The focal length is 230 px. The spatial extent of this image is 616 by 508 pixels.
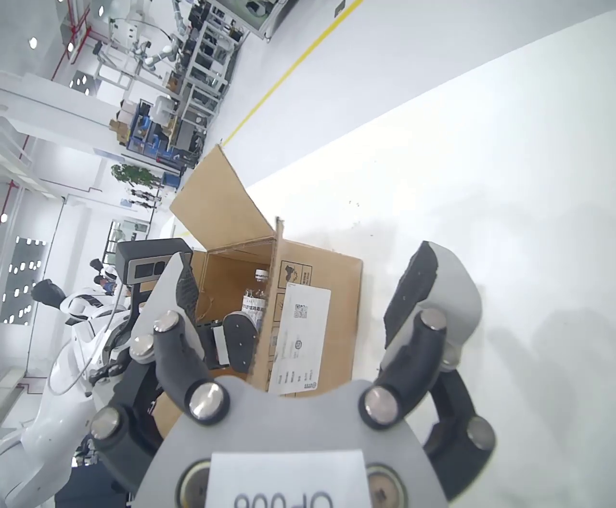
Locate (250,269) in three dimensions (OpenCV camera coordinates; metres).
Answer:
(-0.091, 0.043, 0.419)

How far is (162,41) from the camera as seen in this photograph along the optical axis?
4.12 metres

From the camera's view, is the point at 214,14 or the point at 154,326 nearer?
the point at 154,326

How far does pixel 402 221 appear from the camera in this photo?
0.31m

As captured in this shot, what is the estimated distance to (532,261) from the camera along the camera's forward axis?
0.18 m

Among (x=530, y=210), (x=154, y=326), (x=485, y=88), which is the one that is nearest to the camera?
(x=154, y=326)

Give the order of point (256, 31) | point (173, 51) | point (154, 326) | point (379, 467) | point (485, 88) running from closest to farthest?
point (379, 467)
point (154, 326)
point (485, 88)
point (256, 31)
point (173, 51)

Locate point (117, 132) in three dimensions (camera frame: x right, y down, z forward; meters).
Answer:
(-3.798, -2.373, 4.598)

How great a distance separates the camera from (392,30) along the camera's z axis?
1.26m

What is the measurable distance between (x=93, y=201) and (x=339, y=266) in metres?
7.39

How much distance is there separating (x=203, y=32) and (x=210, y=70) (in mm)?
569

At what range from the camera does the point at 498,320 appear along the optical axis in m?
0.20

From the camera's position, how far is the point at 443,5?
100.8 centimetres

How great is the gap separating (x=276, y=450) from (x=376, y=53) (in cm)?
183.2

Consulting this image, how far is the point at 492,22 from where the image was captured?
2.682 ft

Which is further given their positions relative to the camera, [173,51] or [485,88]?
[173,51]

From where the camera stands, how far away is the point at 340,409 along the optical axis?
5.6cm

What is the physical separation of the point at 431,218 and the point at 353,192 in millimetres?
151

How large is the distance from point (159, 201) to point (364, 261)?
6.29 m

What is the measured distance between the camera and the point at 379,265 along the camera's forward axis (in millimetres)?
319

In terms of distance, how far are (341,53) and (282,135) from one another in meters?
0.80

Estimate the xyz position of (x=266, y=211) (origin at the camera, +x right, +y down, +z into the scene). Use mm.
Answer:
(-99, -98, 667)

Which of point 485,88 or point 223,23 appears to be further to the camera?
point 223,23
